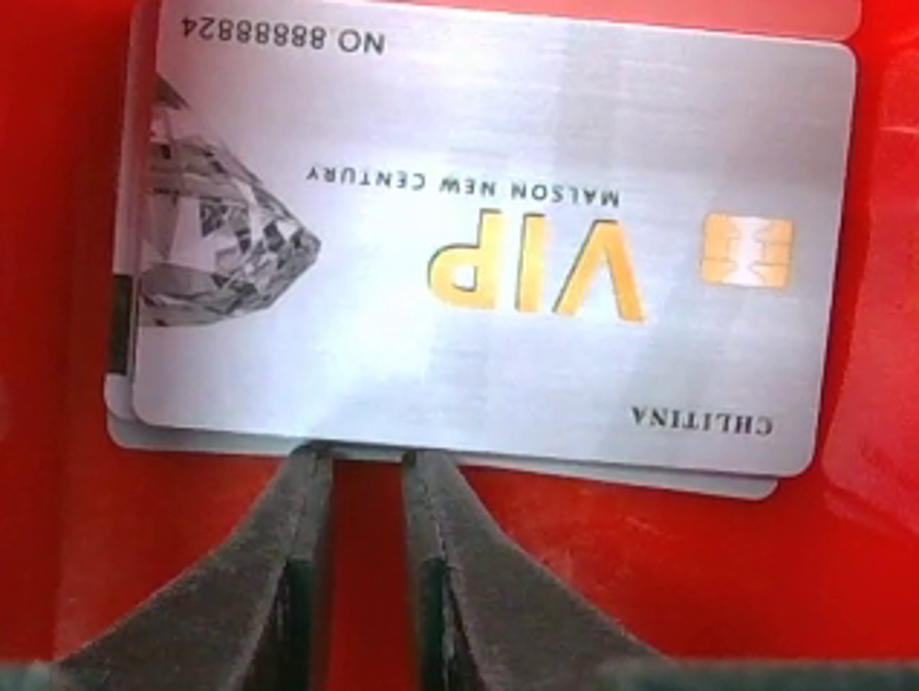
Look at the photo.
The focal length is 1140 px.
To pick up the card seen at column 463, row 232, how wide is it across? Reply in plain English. The true width of the card seen at column 463, row 232 is 55 mm.
